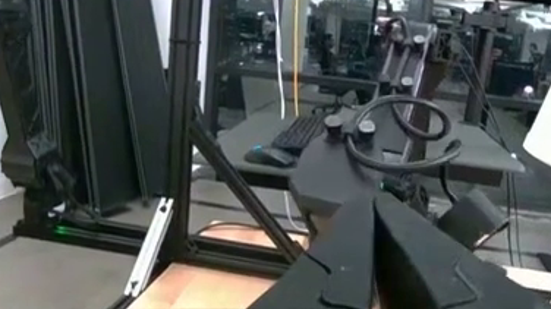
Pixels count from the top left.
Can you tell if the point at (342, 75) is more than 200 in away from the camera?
No.
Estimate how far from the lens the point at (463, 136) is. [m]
Approx. 1.307 m.
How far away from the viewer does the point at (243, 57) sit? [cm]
Approx. 398.4 cm.
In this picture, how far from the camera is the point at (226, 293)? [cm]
Approx. 72.2 cm.
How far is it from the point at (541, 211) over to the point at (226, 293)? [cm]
Approx. 342.1 cm.
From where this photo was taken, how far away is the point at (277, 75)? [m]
Approx. 3.921 m.
